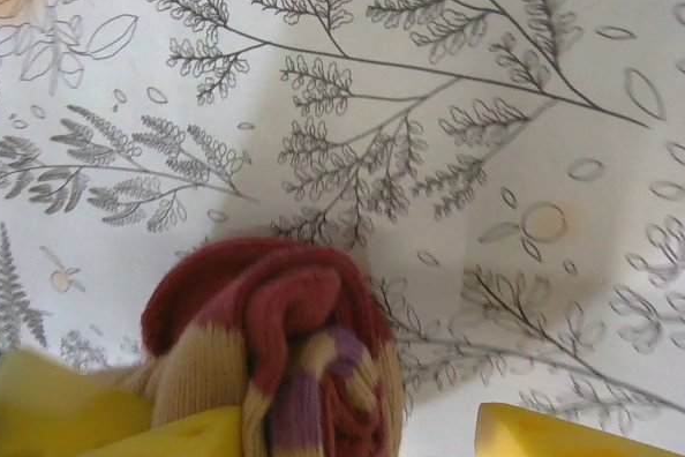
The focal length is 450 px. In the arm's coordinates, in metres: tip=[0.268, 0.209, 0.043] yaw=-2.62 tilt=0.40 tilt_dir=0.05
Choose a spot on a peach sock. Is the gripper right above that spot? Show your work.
Peach sock: at (295, 359)
Spot straight below the gripper: (374, 405)
Gap right in the picture ≈ -0.013 m
Gap up in the picture ≈ 0.015 m
Picture right, in the arm's axes = (cos(yaw), sin(yaw)) = (cos(-2.62), sin(-2.62)) = (-0.867, -0.498)
Picture up, in the arm's axes = (-sin(yaw), cos(yaw)) = (0.498, -0.867)
Move = gap right · picture right + gap up · picture up = -0.013 · (-0.867, -0.498) + 0.015 · (0.498, -0.867) = (0.019, -0.007) m
New position = tip + move = (0.268, 0.209) + (0.019, -0.007) = (0.287, 0.202) m
Distance to move = √(0.019² + (-0.007)²) = 0.02025 m
Lined up (within 0.02 m)? 0.02025 ≥ 0.02, so no
